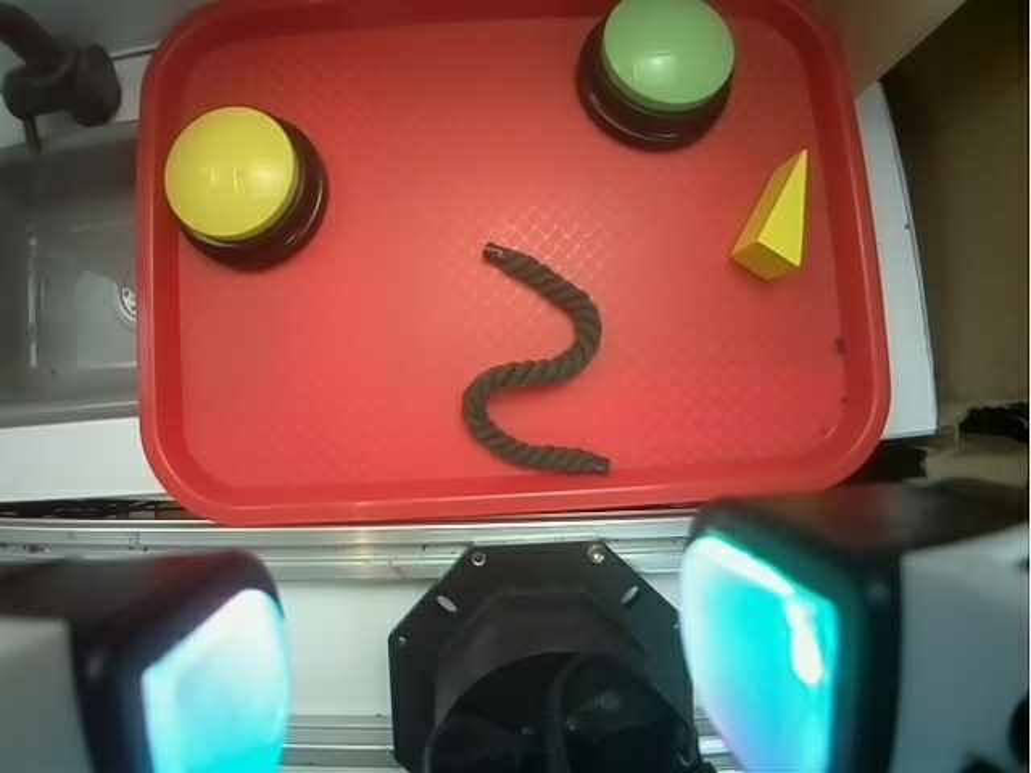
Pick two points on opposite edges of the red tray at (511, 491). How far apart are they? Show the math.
Physical size ≈ 41.1 cm
Opposite edges: (137, 264), (873, 255)
Size in the image = sqrt((873 - 137)^2 + (264 - 255)^2) = 736 px
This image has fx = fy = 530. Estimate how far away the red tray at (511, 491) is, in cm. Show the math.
Distance = focal length * physical size / size in the image = 530 * 41.1 / 736 = 29.6 cm
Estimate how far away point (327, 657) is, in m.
0.28
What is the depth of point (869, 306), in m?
0.29
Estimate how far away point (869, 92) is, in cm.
31.1
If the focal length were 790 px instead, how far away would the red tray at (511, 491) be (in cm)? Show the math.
Distance = focal length * physical size / size in the image = 790 * 41.1 / 736 = 44.1 cm
